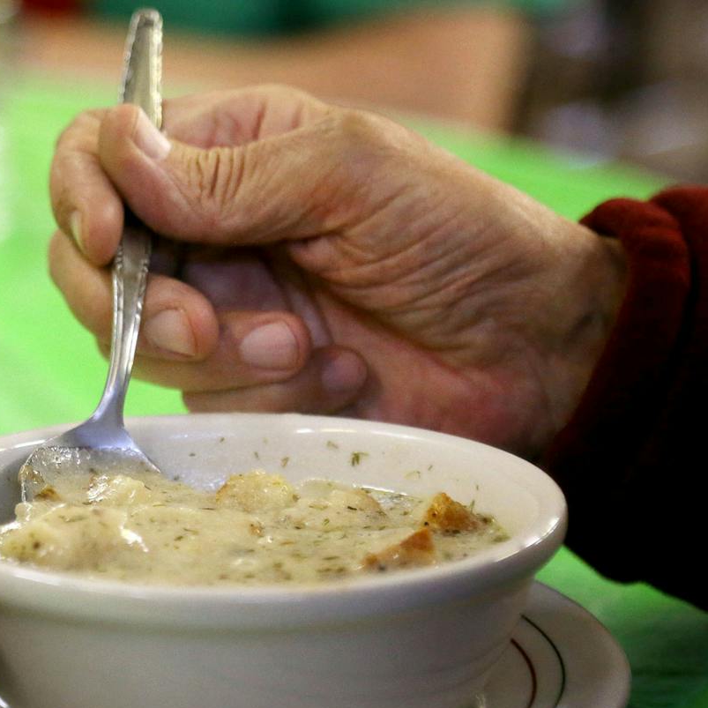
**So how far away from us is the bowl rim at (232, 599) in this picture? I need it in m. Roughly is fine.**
About 0.41 metres.

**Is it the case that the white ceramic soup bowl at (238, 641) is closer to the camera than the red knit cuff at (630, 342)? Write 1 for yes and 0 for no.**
1

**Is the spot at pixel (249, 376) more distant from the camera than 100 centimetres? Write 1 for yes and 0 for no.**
0

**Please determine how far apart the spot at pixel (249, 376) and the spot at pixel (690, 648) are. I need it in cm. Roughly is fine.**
About 19 centimetres.

